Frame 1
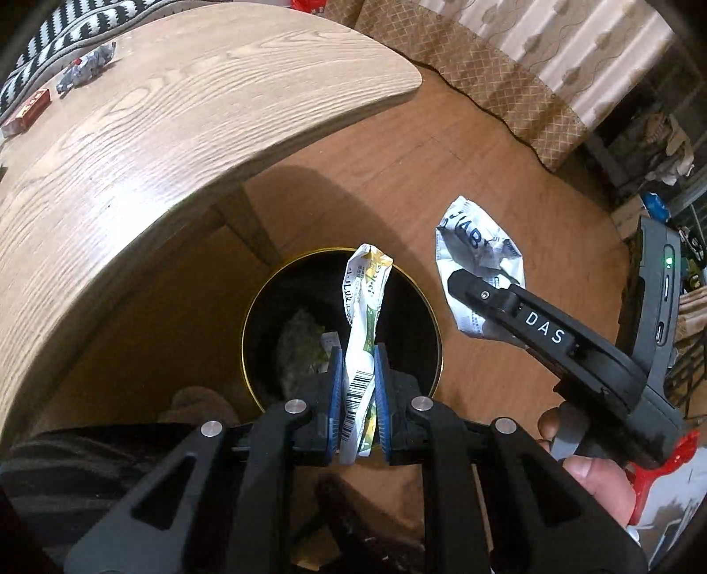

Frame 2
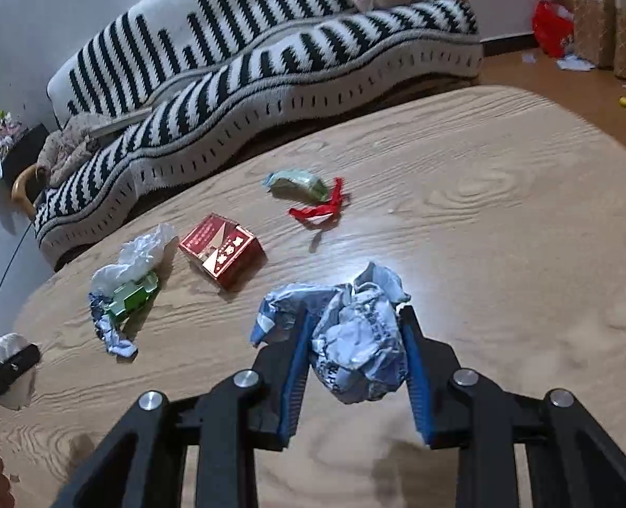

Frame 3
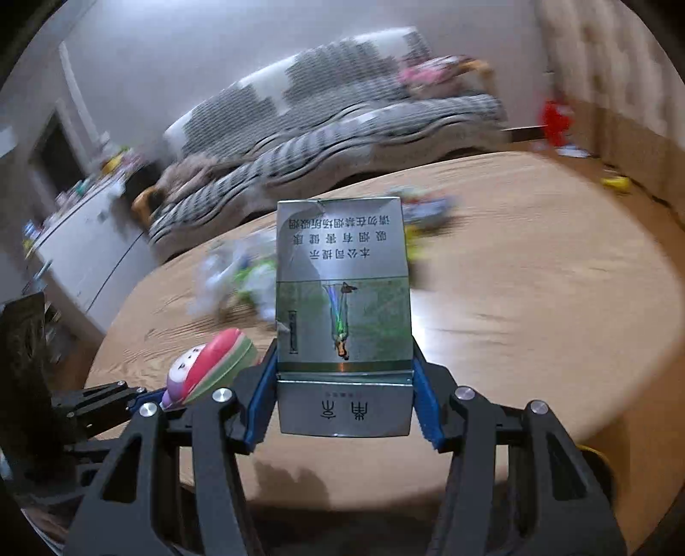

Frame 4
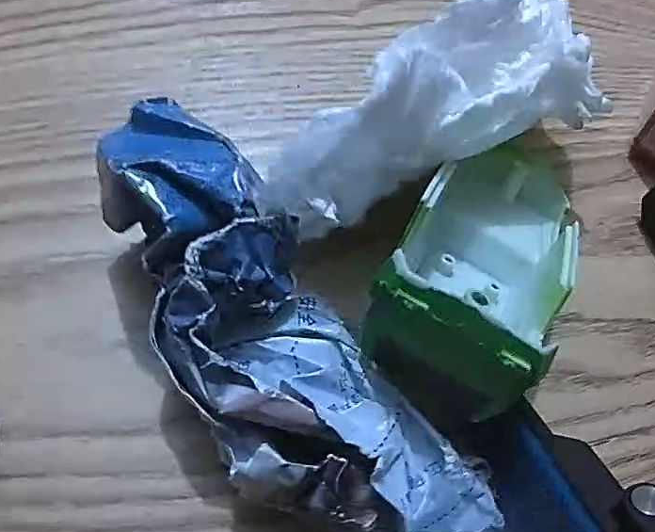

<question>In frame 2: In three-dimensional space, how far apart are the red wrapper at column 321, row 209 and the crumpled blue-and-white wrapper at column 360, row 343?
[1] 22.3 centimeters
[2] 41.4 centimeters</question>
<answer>1</answer>
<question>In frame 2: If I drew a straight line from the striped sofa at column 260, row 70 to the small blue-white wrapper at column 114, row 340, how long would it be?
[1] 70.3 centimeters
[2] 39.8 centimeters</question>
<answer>1</answer>
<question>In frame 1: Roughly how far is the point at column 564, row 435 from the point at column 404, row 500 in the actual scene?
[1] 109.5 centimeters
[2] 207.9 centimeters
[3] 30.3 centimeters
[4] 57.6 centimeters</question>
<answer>4</answer>
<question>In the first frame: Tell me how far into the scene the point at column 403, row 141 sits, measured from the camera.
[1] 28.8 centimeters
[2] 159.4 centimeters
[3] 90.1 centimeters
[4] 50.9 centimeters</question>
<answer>3</answer>
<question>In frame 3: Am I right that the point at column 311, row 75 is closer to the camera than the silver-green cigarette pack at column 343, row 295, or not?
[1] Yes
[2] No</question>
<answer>2</answer>
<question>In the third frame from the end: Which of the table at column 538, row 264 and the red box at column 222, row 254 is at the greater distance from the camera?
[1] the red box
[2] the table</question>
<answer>1</answer>
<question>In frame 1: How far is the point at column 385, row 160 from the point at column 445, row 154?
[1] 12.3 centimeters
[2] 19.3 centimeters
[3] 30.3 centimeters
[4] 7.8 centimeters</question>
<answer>3</answer>
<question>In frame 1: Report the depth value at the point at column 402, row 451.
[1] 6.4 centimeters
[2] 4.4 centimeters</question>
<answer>1</answer>
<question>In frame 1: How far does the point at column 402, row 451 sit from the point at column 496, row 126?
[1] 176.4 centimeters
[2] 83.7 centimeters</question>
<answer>1</answer>
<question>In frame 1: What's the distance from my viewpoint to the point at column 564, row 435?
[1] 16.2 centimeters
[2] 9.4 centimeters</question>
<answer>2</answer>
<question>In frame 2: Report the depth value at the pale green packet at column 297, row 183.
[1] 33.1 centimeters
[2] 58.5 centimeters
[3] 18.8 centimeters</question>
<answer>1</answer>
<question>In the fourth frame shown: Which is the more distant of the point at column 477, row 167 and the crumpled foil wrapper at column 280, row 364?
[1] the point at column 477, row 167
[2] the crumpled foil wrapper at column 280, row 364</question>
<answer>1</answer>
